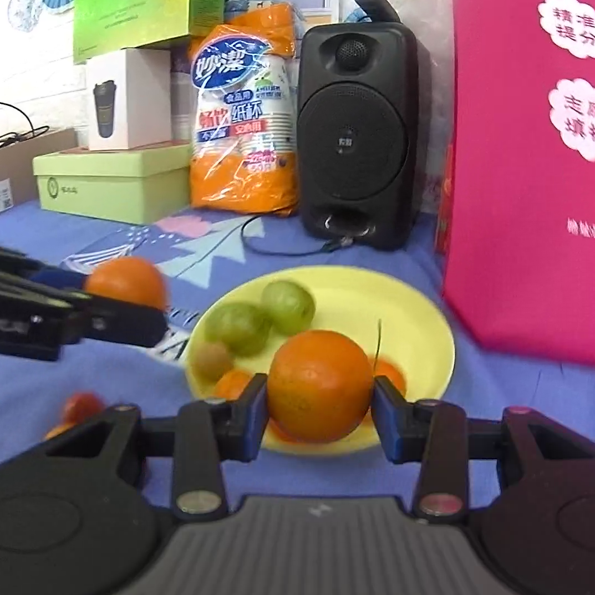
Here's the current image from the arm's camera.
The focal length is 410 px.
**Question:** Looking at the picture, what's the actual width of the orange at (321,374)? [m] Leave out the unit.
**Answer:** 0.03

**Question:** How far away from the viewer does the yellow plate sit? [m] Leave out the unit.
**Answer:** 0.35

**Question:** Kindly provide the distance between the yellow plate at (352,299) and the orange at (321,374). [m] Leave out the unit.
**Answer:** 0.23

**Question:** How much distance separates the camera from the speaker? [m] Leave out the unit.
**Answer:** 0.38

